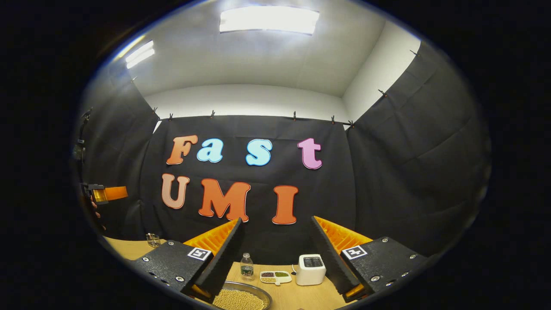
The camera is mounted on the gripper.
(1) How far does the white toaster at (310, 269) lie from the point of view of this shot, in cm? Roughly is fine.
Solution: ~43 cm
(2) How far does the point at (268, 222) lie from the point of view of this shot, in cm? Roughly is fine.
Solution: ~78 cm
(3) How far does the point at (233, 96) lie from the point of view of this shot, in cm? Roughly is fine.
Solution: ~183 cm
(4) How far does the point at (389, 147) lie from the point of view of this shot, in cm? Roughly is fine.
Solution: ~59 cm
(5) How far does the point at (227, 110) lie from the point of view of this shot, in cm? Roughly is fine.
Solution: ~173 cm
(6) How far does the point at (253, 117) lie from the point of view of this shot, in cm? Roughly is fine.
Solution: ~106 cm
